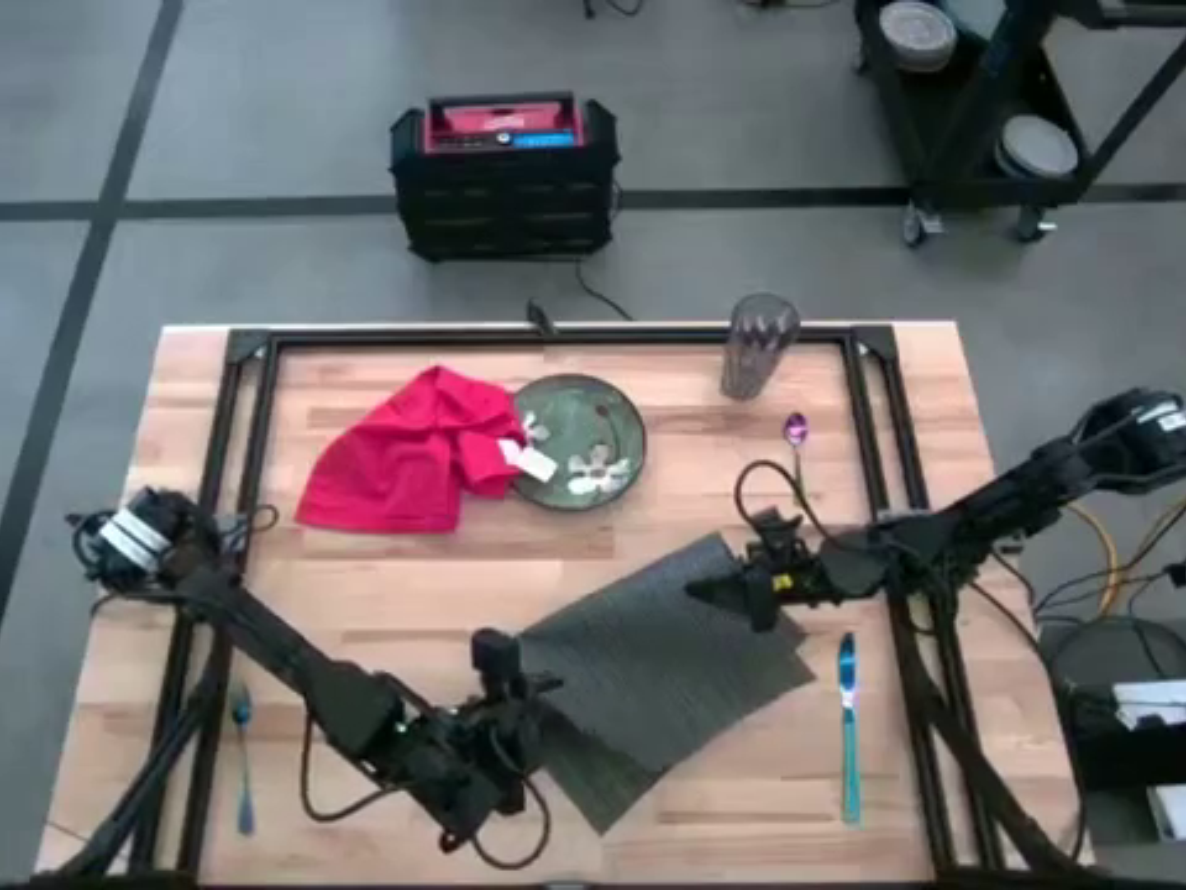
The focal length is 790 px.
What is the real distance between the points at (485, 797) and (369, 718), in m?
0.123
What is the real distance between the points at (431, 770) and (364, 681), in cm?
9.6
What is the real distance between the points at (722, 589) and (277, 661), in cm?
49.2
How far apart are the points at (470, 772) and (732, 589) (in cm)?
37.6
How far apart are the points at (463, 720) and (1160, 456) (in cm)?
68.5
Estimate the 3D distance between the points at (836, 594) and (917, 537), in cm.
10.5
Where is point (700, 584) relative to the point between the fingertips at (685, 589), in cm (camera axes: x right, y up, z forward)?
1.5, 0.8, -1.4
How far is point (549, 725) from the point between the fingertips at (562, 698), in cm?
3.3
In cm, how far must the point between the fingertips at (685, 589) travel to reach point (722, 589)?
4.5
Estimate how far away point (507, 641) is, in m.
0.783
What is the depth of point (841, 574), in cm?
78.9
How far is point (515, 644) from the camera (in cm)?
78.4
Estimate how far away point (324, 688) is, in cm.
68.5
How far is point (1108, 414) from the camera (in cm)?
73.6
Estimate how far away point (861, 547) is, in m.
0.793
